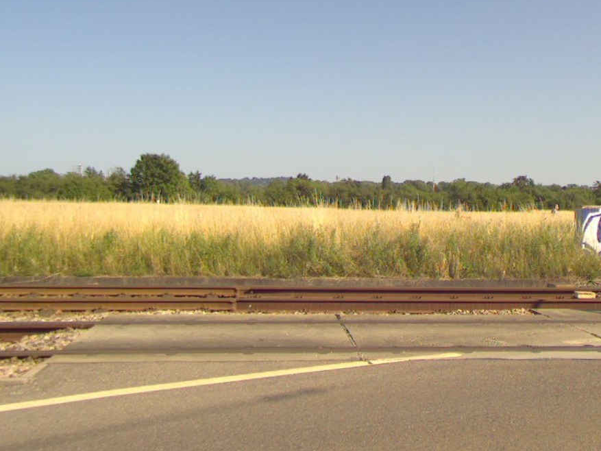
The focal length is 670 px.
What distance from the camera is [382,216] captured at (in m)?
13.3

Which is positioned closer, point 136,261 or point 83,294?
point 83,294

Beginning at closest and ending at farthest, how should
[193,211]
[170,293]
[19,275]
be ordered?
[170,293] < [19,275] < [193,211]

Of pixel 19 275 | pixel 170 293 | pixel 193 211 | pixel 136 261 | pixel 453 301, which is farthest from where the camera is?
pixel 193 211

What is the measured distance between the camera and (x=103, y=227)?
11934mm

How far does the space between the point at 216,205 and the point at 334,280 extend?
5.34 meters

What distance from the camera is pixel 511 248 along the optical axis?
12.5 meters

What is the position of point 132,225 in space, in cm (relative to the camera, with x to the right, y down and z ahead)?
(-294, -2, 1230)

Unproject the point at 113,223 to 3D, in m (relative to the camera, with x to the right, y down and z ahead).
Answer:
(-3.30, -0.06, 12.38)

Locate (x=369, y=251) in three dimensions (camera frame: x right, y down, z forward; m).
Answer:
(1.27, 0.44, 12.26)

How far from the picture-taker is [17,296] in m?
9.20

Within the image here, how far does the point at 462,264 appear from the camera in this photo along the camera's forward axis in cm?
1228

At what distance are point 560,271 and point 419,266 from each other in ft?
8.73

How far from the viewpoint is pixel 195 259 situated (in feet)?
39.2

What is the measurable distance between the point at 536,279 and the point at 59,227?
8.46m

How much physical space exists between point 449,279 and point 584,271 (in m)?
3.00

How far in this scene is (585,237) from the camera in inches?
496

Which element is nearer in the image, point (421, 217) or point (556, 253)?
point (556, 253)

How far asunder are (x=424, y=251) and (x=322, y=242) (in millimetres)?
1904

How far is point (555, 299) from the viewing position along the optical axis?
9.69m

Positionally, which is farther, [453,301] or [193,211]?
[193,211]

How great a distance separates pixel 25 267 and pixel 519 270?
854 centimetres

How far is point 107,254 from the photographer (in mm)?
12027
